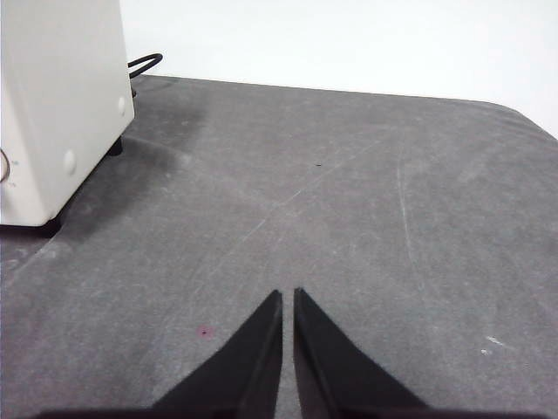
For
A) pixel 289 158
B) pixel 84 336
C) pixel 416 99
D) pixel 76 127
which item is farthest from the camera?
pixel 416 99

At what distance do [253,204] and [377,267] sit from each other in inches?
4.99

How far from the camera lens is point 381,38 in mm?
621

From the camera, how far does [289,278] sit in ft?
0.948

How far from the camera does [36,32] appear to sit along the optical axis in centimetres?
24.1

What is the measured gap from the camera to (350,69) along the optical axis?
648mm

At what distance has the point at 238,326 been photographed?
25.0 cm

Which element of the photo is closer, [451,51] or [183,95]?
[183,95]

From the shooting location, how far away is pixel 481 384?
0.760 ft

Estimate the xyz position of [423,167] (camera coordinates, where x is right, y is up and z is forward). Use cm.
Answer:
(16.0, 4.8, 46.0)

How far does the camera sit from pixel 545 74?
2.100ft

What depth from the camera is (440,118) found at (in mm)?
608

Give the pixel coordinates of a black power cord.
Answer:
(144, 64)

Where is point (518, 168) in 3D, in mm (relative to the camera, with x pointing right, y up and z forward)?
(282, 49, 480)

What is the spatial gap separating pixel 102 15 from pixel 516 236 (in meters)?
0.409

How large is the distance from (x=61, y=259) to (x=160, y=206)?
9.1 cm

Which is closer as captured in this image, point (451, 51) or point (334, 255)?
point (334, 255)

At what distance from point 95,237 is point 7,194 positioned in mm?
68
